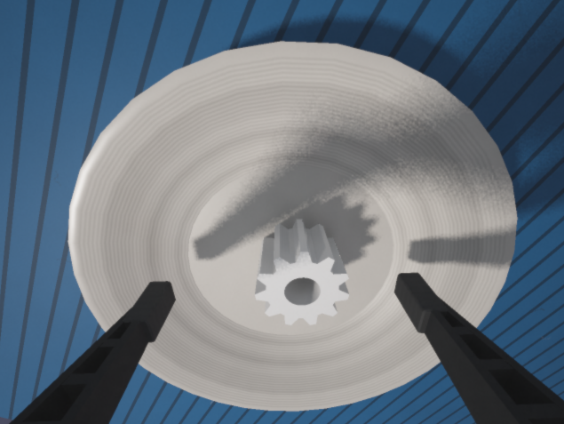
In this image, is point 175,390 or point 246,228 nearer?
point 246,228

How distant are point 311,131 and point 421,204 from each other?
4.9 centimetres

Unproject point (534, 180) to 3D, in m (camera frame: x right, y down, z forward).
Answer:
(0.100, -0.013, 0.098)

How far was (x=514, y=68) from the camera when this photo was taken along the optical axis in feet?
0.27

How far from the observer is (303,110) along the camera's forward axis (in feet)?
0.24

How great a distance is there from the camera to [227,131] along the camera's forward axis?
0.251ft

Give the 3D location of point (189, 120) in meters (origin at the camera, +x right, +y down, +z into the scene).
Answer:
(-0.027, -0.027, 0.071)

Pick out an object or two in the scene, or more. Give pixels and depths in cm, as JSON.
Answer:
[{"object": "gear", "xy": [297, 265], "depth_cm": 8.0}, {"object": "plate", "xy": [282, 165], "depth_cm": 9.0}]

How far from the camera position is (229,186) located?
93 mm

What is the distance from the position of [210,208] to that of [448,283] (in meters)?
0.10

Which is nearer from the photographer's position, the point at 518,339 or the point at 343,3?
the point at 343,3

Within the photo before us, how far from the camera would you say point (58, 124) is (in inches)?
3.43

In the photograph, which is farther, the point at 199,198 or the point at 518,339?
the point at 518,339

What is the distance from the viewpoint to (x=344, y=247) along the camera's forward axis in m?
0.10

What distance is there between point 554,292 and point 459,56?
128 millimetres

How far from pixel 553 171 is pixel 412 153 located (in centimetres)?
6.7

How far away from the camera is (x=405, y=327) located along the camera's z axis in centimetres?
11.4

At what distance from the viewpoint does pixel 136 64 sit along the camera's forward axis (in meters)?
0.08
